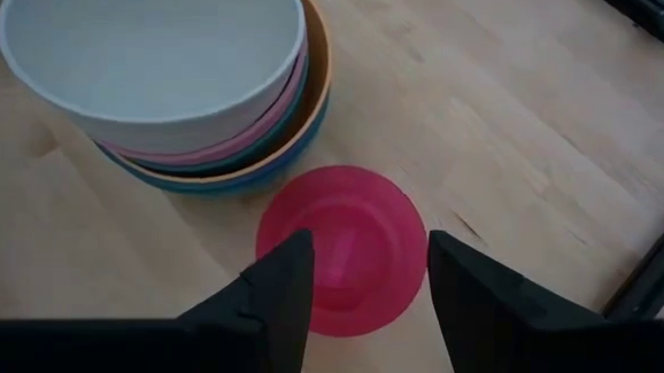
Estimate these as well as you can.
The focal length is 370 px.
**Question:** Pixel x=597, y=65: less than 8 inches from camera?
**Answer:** No.

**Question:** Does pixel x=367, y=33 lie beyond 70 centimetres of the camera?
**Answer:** No.

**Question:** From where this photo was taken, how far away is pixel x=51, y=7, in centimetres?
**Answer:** 19.3 centimetres.

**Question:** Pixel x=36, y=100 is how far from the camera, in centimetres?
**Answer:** 33.7 centimetres.

